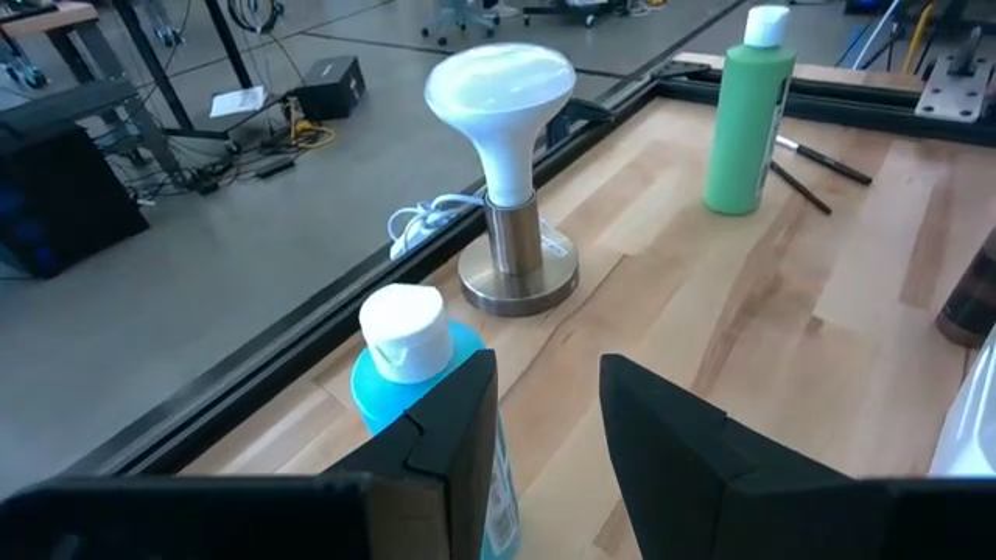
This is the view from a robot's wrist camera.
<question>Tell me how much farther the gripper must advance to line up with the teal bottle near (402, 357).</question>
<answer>Roughly 0.043 metres</answer>
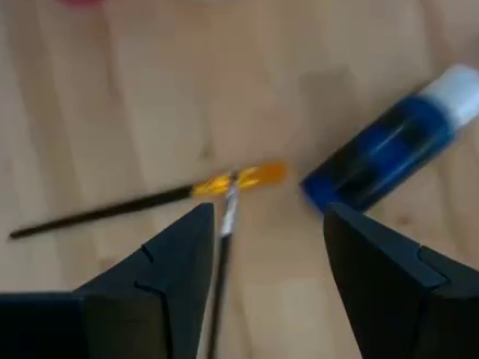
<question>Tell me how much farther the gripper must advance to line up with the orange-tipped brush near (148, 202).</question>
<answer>Roughly 0.097 metres</answer>
